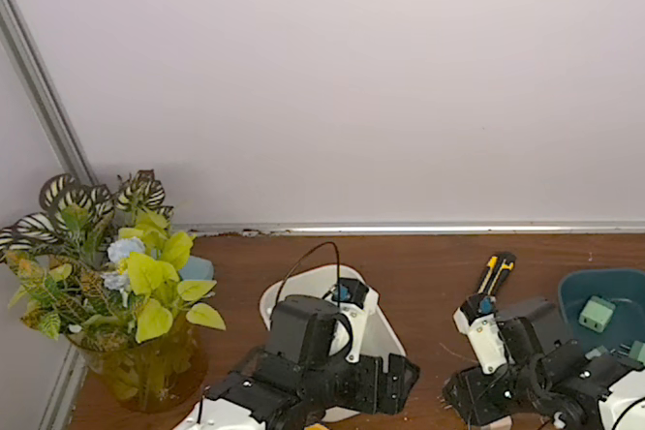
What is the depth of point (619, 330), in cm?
109.6
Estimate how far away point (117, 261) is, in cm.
85.2
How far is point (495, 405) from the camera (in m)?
0.806
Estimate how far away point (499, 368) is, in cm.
80.6
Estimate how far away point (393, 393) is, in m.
0.781
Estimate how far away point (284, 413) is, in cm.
64.4
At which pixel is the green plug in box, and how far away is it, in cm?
(598, 312), 108.7 cm
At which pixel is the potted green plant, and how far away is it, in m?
(109, 271), 0.849 m
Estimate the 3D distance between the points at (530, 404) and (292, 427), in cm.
23.2
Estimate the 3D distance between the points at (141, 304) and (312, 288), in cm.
31.8
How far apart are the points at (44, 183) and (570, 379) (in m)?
0.708
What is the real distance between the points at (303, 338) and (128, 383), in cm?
46.1
